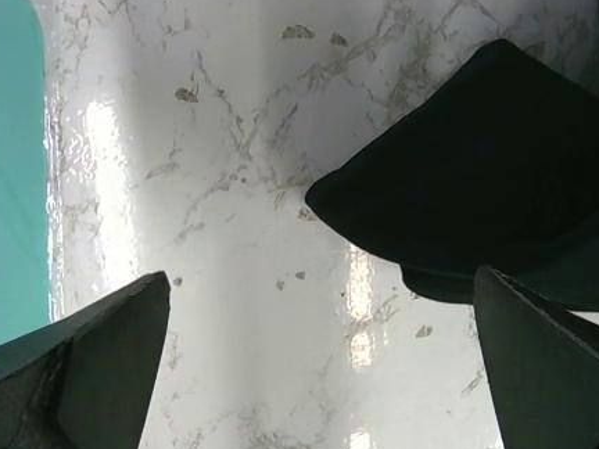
Relative to the camera, the point at (x=412, y=61) sits at a depth of 0.278 m.
Along the camera's viewing axis, the point at (x=363, y=101) is 0.278 m out.
The camera sees the point at (x=7, y=442) at a depth of 0.076 m.
From the lens, the point at (x=236, y=67) is about 0.261 m away.
